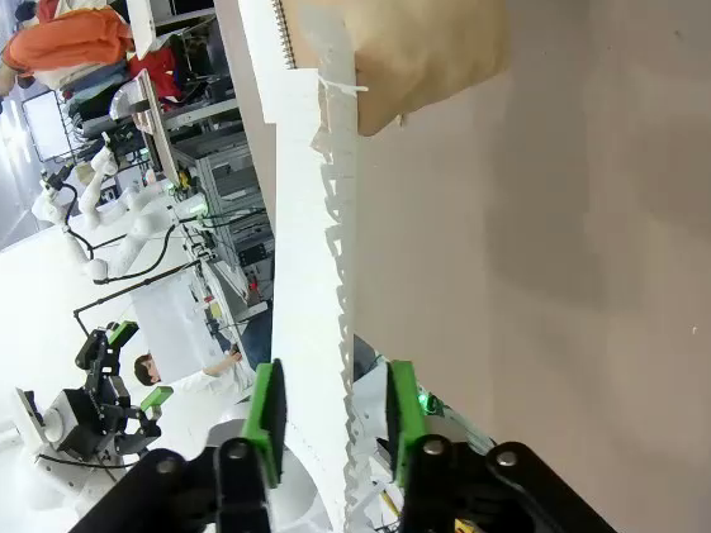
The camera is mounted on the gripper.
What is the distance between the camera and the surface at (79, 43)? Approximately 2.04 meters
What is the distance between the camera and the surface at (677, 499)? Approximately 0.25 meters
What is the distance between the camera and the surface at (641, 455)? Approximately 0.28 meters
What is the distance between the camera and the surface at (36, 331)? Approximately 2.96 meters
